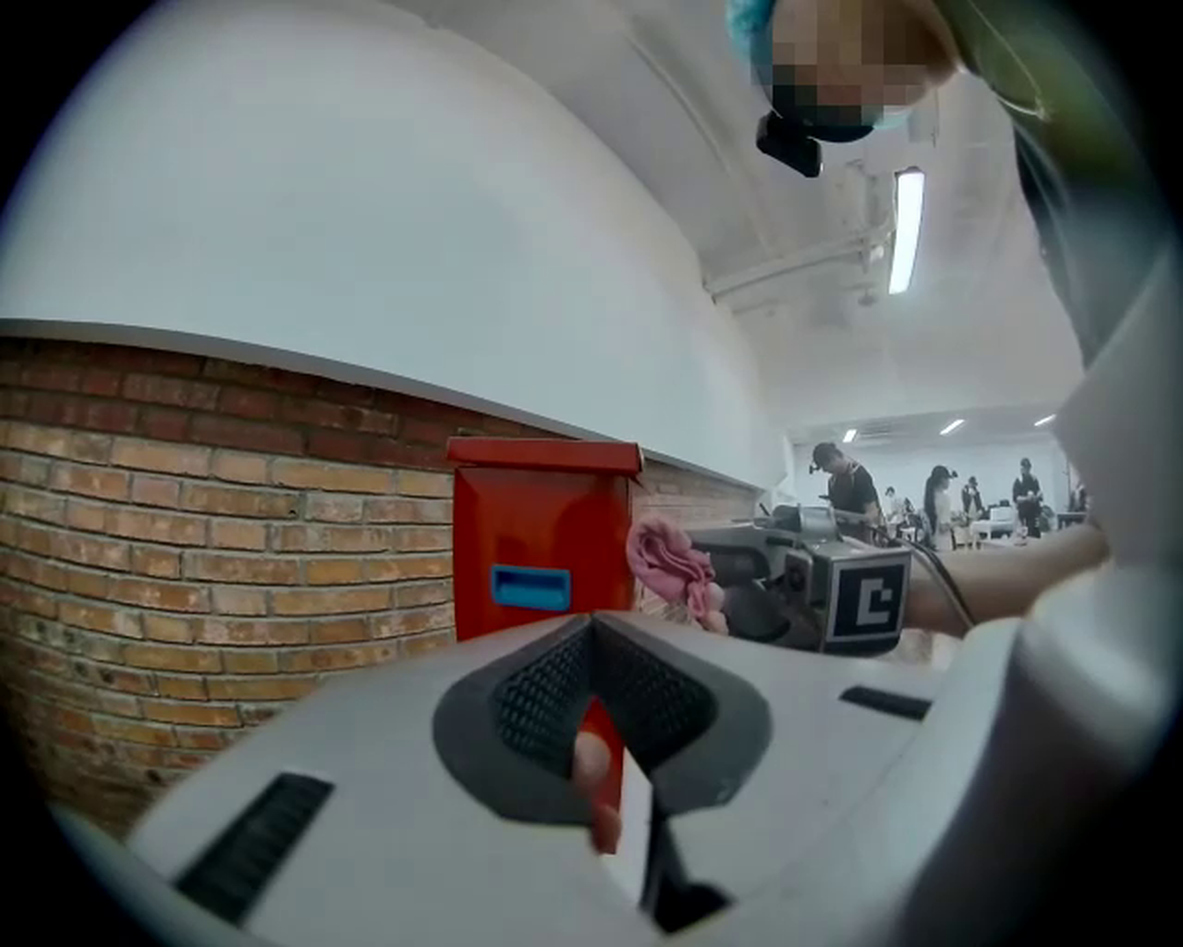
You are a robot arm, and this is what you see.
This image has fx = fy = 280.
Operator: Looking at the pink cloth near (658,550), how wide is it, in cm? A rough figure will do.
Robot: 5
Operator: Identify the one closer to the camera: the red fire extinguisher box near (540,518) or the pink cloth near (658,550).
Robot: pink cloth
